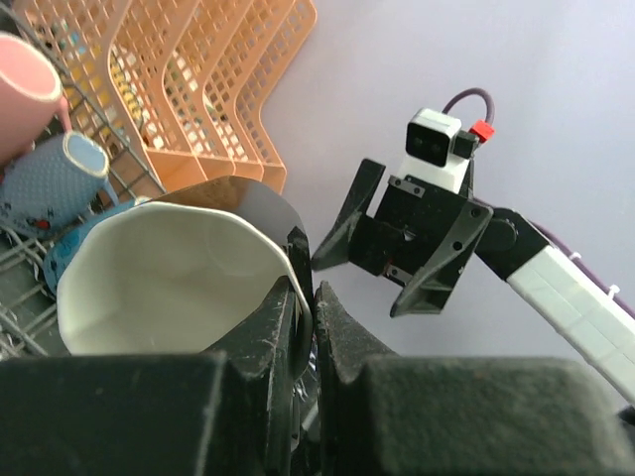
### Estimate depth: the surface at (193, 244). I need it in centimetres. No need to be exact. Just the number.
15

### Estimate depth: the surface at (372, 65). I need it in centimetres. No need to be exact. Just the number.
67

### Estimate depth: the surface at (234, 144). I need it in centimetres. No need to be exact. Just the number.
66

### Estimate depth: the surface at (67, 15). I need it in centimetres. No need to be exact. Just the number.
44

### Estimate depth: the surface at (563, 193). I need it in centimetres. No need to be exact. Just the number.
59

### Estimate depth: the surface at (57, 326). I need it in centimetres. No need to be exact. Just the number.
34

